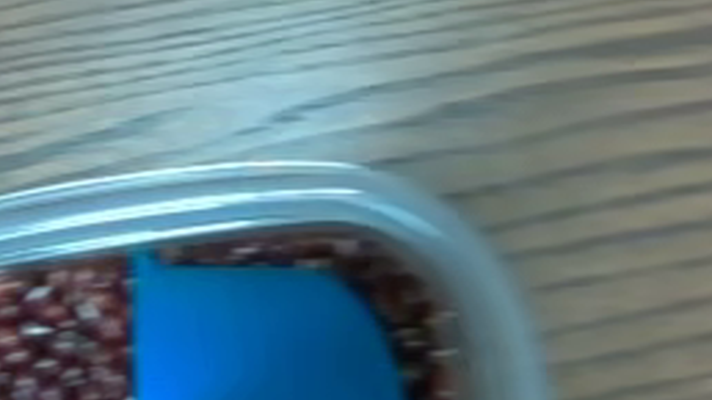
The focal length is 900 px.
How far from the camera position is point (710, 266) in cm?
24.4

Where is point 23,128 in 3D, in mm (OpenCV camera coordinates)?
(-91, -20, 238)

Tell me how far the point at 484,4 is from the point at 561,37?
0.022 metres

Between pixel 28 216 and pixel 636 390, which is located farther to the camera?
pixel 636 390

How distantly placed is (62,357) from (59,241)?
0.160ft

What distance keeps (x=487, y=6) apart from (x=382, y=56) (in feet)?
0.099

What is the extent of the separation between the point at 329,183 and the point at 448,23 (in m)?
0.089

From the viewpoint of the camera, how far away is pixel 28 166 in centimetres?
23.8

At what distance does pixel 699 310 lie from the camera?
244 mm

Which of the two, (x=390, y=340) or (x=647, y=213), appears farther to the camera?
(x=647, y=213)

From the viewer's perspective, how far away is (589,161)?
0.798ft

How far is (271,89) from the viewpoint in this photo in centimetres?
24.0

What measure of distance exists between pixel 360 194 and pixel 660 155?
10.8 centimetres

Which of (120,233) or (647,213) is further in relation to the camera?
(647,213)

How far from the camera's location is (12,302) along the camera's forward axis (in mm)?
201

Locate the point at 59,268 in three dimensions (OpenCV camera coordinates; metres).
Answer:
(-0.070, 0.016, 0.204)

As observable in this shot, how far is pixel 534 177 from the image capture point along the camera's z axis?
0.243 metres

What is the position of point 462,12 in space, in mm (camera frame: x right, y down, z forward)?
(27, -49, 243)

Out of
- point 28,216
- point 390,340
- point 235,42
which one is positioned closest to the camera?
point 28,216

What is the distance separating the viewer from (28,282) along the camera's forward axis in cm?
20.2

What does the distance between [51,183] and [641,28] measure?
6.39 inches

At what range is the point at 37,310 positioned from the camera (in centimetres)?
20.2

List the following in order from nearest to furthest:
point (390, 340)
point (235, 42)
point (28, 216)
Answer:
point (28, 216) → point (390, 340) → point (235, 42)
